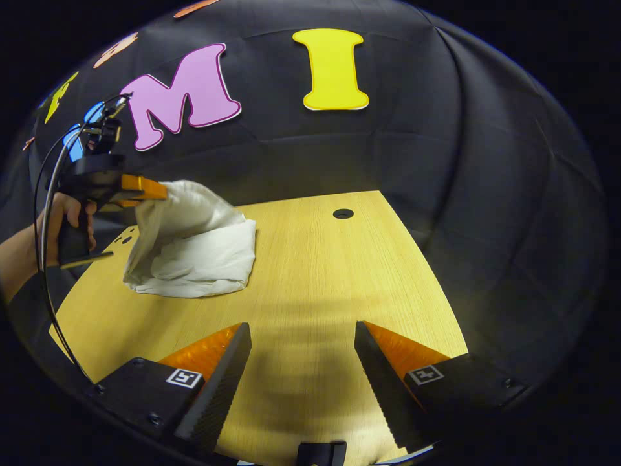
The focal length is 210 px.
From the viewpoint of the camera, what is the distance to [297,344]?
0.259 metres

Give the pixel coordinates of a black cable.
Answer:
(46, 194)

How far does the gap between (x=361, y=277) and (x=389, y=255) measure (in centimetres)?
8.7

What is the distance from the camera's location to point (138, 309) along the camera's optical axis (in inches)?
12.75

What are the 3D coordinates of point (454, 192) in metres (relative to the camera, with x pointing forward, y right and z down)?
(0.542, 0.468, -0.151)

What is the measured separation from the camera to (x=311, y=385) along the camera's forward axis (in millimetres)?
200

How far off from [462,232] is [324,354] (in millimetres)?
586

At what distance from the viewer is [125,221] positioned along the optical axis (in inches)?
27.06

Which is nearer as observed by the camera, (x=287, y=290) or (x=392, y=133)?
(x=287, y=290)

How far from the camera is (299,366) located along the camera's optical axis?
0.227 m

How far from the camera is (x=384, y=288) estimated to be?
0.328 meters

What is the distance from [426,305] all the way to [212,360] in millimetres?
316

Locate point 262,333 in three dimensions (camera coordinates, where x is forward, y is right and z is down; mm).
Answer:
(280, -73, 177)

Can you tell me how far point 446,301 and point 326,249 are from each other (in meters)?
0.270

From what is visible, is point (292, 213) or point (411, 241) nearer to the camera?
point (411, 241)

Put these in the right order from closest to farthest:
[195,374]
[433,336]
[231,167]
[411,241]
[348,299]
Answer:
[195,374] → [433,336] → [348,299] → [411,241] → [231,167]

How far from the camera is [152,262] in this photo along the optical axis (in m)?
0.422

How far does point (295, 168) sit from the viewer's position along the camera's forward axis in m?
0.585

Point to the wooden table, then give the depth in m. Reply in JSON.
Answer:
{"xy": [312, 272], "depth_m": 0.387}
